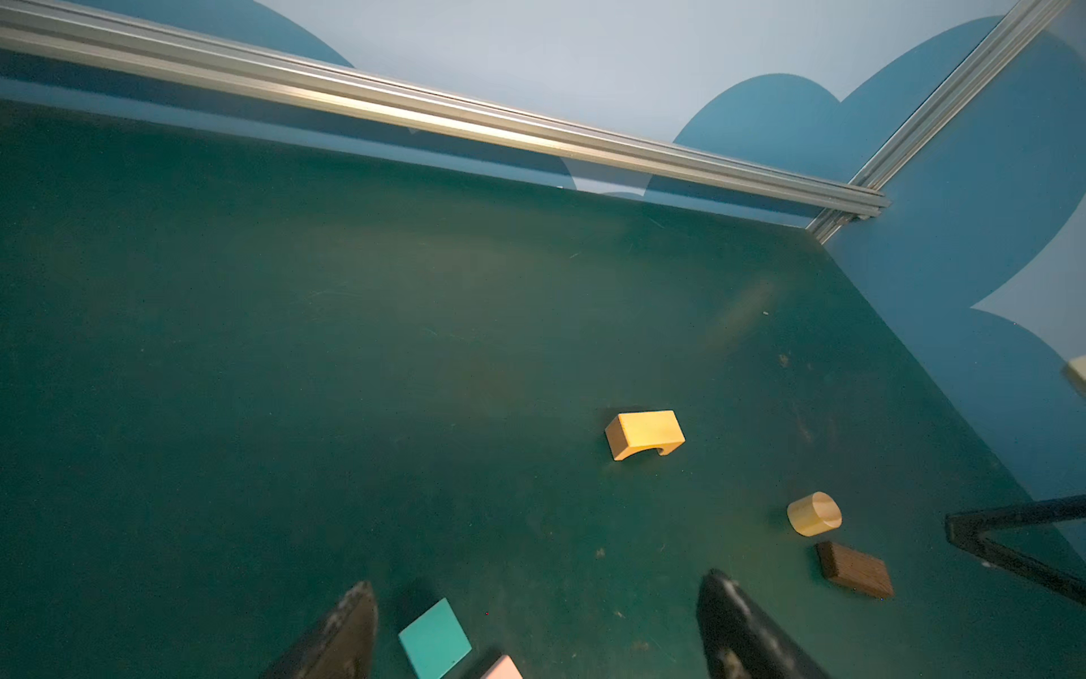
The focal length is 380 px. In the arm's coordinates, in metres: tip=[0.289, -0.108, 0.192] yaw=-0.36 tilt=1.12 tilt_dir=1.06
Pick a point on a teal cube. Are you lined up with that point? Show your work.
Teal cube: at (434, 638)
Spot straight below the gripper: (449, 641)
Gap right in the picture ≈ -0.008 m
Gap up in the picture ≈ 0.002 m
Picture right, in the arm's axes = (cos(yaw), sin(yaw)) = (cos(-0.36), sin(-0.36)) = (0.936, -0.352)
Picture up, in the arm's axes = (-sin(yaw), cos(yaw)) = (0.352, 0.936)
Move = gap right · picture right + gap up · picture up = -0.008 · (0.936, -0.352) + 0.002 · (0.352, 0.936) = (-0.007, 0.005) m
New position = tip + move = (0.289, -0.108) + (-0.007, 0.005) = (0.282, -0.103) m
Length of the move = √((-0.007)² + 0.005²) = 0.009 m
Lined up (within 0.02 m)? 0.009 < 0.02, so yes
